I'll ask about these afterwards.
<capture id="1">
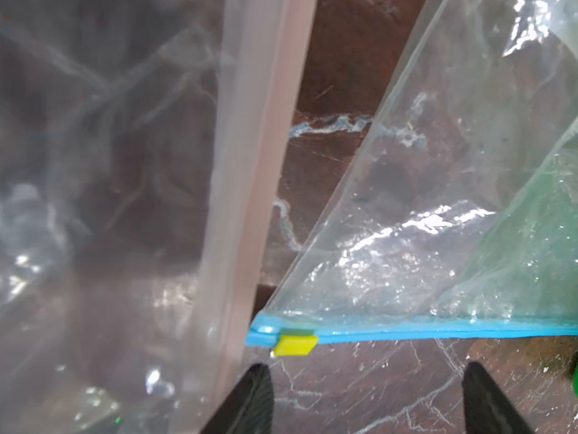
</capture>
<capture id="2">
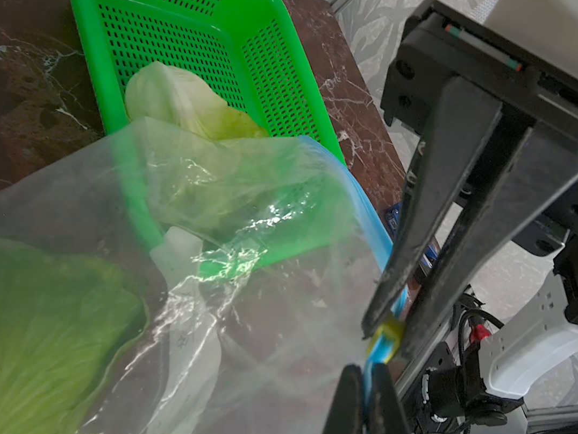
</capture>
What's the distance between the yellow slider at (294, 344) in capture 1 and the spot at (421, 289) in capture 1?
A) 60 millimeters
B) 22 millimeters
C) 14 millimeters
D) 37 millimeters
A) 60 millimeters

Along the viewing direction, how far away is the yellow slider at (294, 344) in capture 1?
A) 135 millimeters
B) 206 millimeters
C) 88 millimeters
A) 135 millimeters

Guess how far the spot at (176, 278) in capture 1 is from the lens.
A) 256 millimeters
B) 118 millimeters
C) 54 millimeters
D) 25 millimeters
B) 118 millimeters

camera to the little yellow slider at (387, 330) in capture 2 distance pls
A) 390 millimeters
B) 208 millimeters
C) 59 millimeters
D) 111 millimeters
D) 111 millimeters

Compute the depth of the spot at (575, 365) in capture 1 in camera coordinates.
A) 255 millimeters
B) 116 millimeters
A) 255 millimeters

